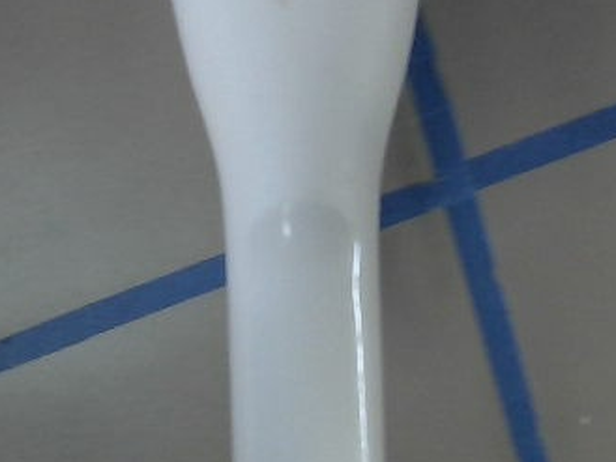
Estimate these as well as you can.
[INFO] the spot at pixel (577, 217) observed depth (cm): 26.6
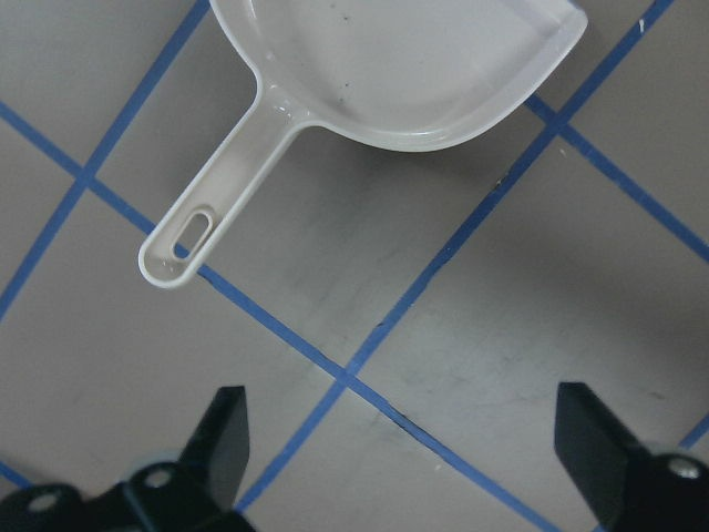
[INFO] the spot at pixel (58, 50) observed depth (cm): 35.9
